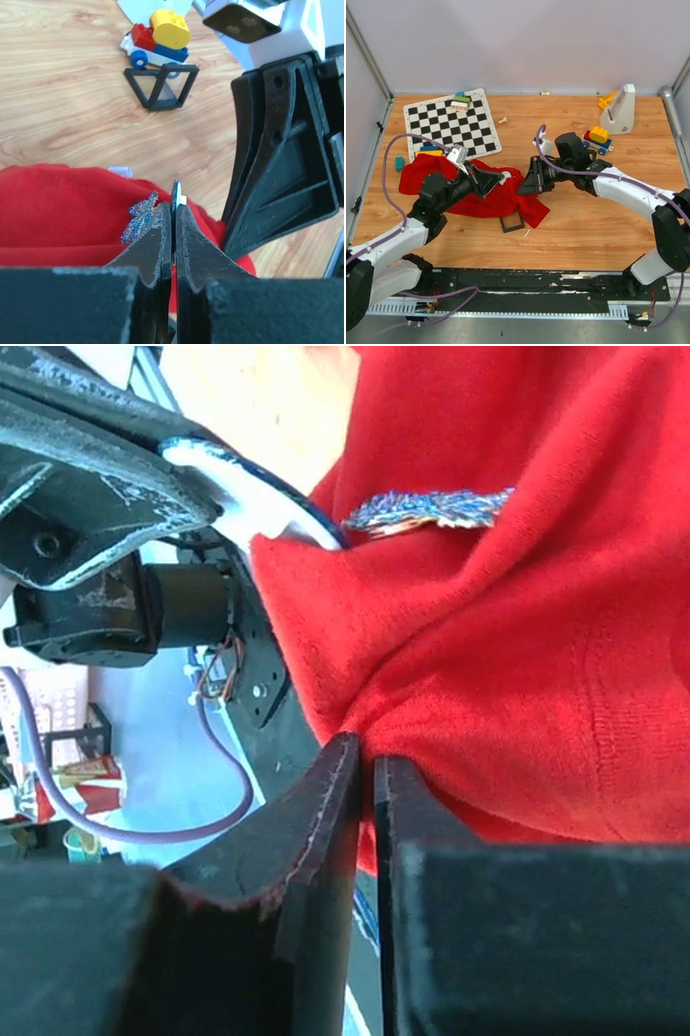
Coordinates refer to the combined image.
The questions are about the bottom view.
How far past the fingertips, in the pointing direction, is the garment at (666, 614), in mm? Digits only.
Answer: 20
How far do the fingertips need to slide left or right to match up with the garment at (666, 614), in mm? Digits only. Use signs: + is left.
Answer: -66
